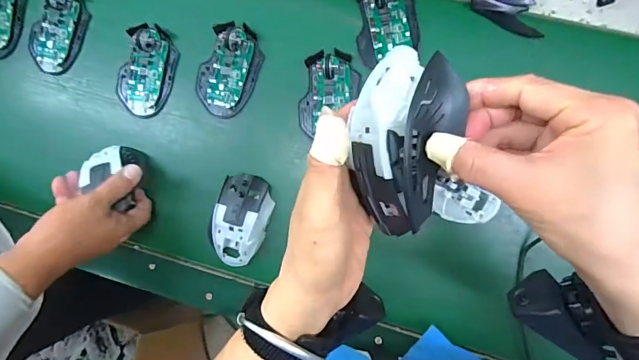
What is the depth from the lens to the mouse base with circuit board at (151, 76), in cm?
53.0
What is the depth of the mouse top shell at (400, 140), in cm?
24.2
